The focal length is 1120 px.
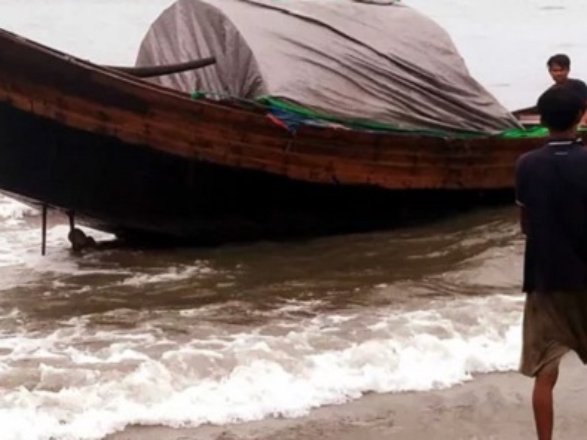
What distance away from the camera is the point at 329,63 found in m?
8.81

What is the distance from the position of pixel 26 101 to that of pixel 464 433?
4217 millimetres

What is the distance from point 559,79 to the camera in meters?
7.49

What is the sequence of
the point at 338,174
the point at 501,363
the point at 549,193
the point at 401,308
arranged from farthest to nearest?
the point at 338,174
the point at 401,308
the point at 501,363
the point at 549,193

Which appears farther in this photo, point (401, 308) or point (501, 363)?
point (401, 308)

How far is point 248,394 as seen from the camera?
569 centimetres

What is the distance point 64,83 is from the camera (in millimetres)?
7930

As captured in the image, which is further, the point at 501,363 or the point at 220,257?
the point at 220,257

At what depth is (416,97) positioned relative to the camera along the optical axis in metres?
9.05

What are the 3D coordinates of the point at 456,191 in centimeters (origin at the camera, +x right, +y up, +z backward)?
(138, 25, -943)

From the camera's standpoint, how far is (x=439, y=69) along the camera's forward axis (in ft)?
30.3

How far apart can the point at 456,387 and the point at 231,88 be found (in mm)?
3805

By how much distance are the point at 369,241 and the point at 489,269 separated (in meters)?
1.19

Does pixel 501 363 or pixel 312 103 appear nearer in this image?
pixel 501 363

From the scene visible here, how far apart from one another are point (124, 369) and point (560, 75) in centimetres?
349

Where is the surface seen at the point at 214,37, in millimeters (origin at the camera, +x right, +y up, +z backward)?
(-623, 1449, -8999)

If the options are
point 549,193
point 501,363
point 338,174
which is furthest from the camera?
point 338,174

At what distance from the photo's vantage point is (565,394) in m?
5.52

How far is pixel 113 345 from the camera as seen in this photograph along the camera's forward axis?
6.77 meters

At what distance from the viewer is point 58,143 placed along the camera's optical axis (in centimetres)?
814

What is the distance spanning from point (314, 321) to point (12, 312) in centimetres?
206

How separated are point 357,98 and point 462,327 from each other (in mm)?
2595

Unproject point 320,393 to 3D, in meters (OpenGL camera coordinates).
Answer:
(0.14, -0.88, -5.72)
